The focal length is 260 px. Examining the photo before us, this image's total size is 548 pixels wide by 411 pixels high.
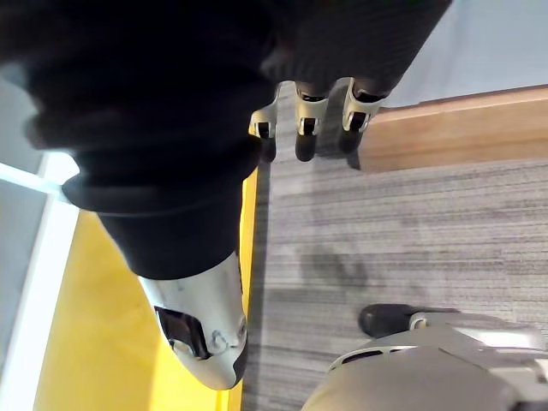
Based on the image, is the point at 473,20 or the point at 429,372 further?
the point at 473,20

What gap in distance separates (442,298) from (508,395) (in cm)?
45.8

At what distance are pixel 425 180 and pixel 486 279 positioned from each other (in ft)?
0.724

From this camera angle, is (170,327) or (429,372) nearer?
(170,327)

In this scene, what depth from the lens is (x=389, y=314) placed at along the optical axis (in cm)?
51.6

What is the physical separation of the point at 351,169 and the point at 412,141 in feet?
0.523

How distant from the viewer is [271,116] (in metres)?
0.135

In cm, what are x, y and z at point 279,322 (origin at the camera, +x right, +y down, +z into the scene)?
(2.4, 24.1, 58.5)

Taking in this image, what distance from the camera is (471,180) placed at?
20.90 inches

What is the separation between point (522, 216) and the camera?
48.9cm

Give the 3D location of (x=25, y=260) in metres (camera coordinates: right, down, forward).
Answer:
(-0.746, 0.138, 0.785)

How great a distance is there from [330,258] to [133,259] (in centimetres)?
55.2

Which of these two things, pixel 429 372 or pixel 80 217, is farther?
pixel 80 217

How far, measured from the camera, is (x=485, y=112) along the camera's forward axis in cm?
39.6

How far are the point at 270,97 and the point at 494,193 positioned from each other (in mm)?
632

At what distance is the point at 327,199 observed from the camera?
0.621 metres

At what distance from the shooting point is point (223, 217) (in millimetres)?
68

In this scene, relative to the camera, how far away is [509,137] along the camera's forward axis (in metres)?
0.452

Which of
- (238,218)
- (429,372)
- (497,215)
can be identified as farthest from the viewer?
(497,215)

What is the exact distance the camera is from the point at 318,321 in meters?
0.557

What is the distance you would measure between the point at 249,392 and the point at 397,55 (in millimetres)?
668

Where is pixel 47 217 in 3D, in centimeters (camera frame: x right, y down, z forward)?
(-73.6, 0.5, 85.7)

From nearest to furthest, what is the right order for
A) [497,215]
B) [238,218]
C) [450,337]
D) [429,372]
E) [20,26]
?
[20,26] → [238,218] → [429,372] → [450,337] → [497,215]
